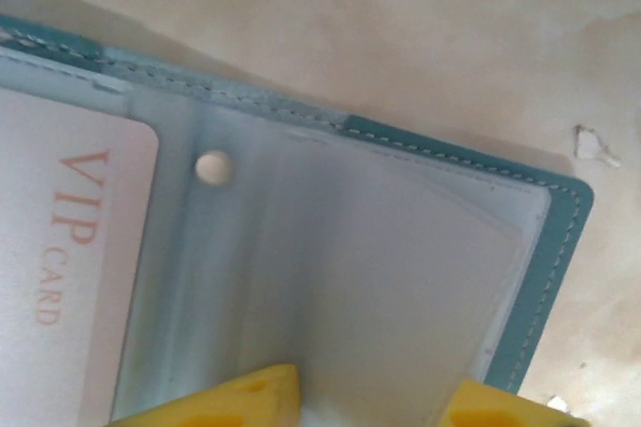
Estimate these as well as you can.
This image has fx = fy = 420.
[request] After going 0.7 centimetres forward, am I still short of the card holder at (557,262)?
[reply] Yes
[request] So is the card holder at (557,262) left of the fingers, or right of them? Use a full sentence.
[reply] In this image, the card holder at (557,262) sits on the gripper's right.
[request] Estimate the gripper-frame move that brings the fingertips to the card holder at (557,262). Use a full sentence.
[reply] The fingertips will meet the card holder at (557,262) after a gripper-frame move of 5.0 centimetres right, 2.0 centimetres up and 1.8 centimetres forward.
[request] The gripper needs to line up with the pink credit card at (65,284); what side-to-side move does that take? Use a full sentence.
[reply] The side-to-side move that centers the gripper on the pink credit card at (65,284) is 5.2 centimetres left.
